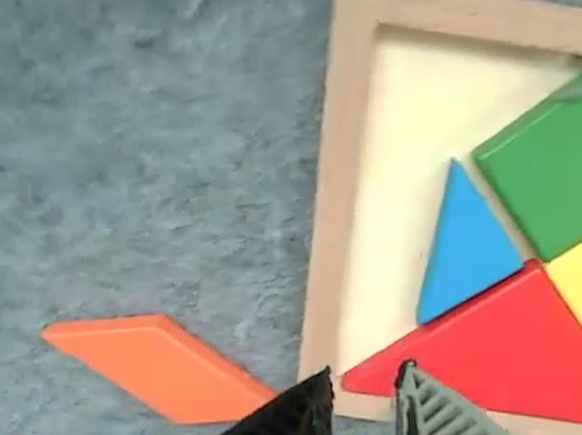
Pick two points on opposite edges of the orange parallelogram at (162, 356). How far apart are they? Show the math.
True span ≈ 2.7 cm
Edge pixels: (136, 398), (181, 326)
Span in pixels = √((181 − 136)² + (398 − 326)²) = 85 px
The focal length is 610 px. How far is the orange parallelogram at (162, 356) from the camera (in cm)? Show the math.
Depth = focal length × true span / span in pixels = 610 × 2.7 / 85 = 19.4 cm
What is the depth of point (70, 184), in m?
0.168
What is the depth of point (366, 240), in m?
0.170
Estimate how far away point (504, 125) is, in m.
0.155
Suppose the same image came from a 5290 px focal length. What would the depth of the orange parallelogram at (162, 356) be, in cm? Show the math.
Depth = focal length × true span / span in pixels = 5290 × 2.7 / 85 = 168.0 cm
